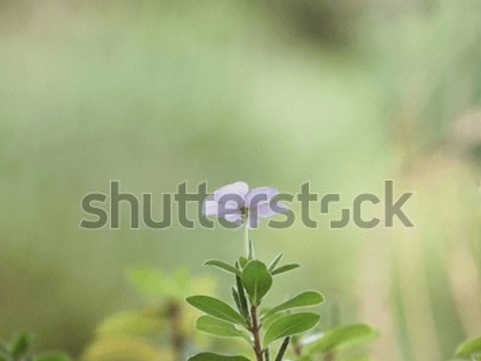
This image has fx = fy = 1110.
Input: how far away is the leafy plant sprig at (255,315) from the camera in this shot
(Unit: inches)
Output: 17.7 inches
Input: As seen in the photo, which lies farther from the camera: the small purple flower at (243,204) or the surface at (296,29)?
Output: the surface at (296,29)
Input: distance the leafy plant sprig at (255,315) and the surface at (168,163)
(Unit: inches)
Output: 8.4 inches
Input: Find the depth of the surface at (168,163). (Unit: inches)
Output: 25.3 inches
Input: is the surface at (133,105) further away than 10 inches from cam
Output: yes
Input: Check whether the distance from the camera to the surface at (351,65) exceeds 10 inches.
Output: yes
